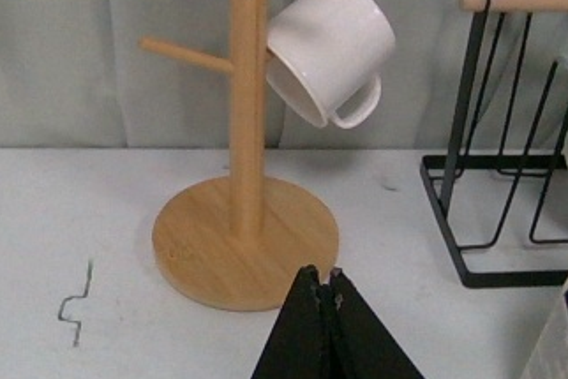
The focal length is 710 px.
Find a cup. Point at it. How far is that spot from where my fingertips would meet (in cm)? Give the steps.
Where the fingertips would meet: pixel (305, 273), depth ≈ 10.2 cm
Cup: pixel (332, 39), depth ≈ 40.6 cm
Forward = object depth - fingertip depth = 40.6 - 10.2 = 30.4 cm
Right of the fingertips ≈ 4.2 cm
Down from the fingertips ≈ -7.1 cm
Distance = √(forward² + right² + down²) = √(30.4² + 4.2² + (-7.1)²) = 31.5 cm
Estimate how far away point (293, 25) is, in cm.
41.0
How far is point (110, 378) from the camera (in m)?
0.395
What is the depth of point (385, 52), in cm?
42.4
